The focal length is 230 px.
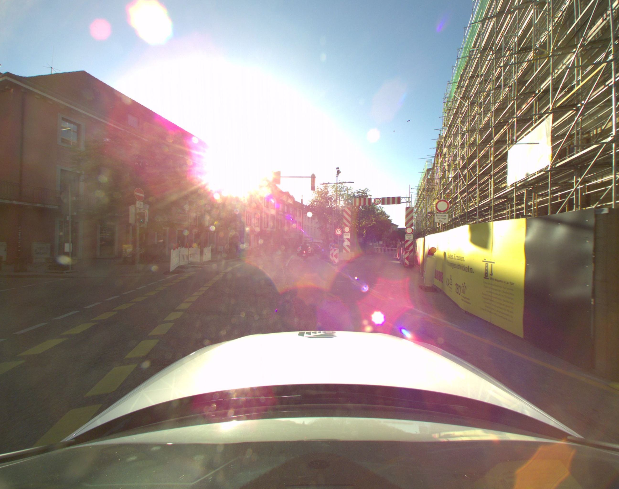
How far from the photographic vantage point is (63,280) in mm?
9168

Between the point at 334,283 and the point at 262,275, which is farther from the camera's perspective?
the point at 262,275

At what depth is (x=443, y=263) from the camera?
7755 mm

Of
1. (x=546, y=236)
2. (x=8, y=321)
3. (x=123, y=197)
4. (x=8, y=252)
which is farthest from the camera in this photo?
(x=8, y=252)

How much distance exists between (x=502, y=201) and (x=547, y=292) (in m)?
14.2

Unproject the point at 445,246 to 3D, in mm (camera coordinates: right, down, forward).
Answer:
(4265, 92, 7470)

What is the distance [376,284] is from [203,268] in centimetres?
934

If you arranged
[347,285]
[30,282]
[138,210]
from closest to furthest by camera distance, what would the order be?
1. [347,285]
2. [30,282]
3. [138,210]

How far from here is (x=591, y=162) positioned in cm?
762

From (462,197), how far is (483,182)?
6022 millimetres

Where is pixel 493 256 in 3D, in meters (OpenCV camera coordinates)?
(3.47, 0.25, 4.49)

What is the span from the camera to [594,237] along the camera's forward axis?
2.89 metres

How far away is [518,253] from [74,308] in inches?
357

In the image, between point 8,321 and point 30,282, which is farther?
point 30,282

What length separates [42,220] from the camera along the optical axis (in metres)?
15.5

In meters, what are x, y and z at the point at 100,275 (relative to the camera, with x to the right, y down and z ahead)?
(-9.71, 1.45, 10.53)

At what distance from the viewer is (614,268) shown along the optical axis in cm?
273

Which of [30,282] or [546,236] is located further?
[30,282]

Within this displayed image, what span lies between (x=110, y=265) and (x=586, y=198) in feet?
82.4

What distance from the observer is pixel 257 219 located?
4141cm

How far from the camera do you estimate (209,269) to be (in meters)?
11.9

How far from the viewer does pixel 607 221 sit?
110 inches

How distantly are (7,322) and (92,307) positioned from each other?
3.87ft
